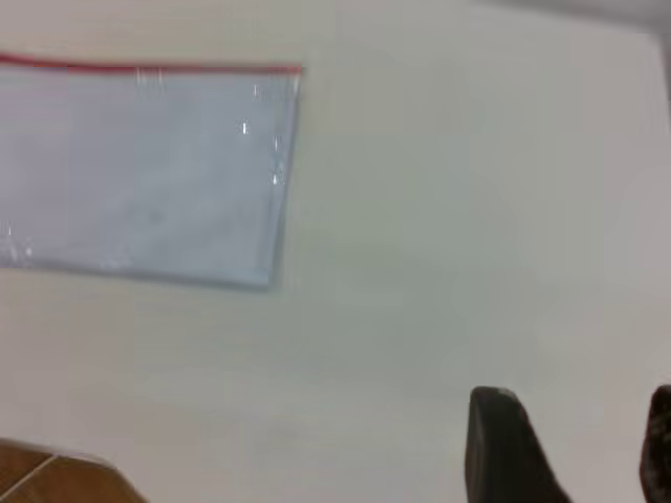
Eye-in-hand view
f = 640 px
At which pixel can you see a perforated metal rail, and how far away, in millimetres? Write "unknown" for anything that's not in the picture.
unknown
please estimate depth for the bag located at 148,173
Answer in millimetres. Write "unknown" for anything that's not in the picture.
Along the camera's viewing axis, the bag located at 148,173 is 576 millimeters out.
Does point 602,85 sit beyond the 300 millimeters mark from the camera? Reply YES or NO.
YES.
